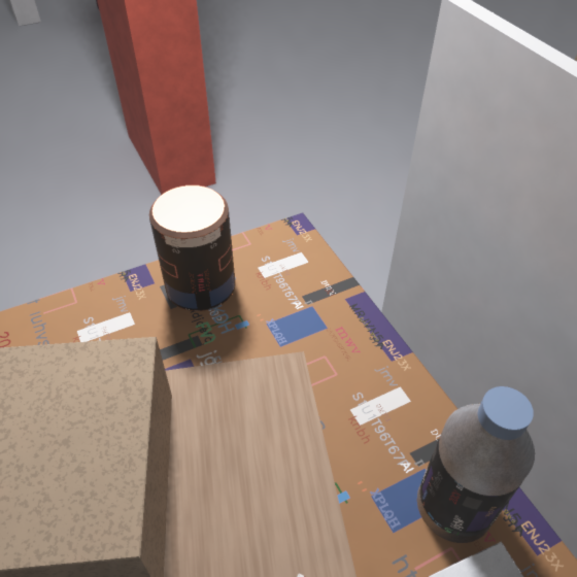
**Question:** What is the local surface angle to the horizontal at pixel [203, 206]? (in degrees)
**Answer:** 0°

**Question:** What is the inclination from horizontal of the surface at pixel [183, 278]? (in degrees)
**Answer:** 90°

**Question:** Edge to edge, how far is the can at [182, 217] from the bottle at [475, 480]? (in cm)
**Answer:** 26 centimetres

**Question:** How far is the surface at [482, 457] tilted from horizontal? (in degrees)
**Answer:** 60°

